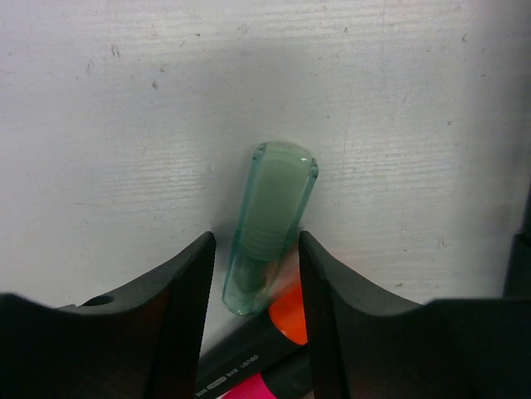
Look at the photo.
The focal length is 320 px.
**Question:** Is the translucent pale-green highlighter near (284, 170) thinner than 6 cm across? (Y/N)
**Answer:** Y

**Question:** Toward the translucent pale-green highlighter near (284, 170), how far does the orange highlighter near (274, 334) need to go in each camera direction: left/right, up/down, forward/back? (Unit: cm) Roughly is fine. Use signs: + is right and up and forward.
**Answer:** [0, 8, -2]

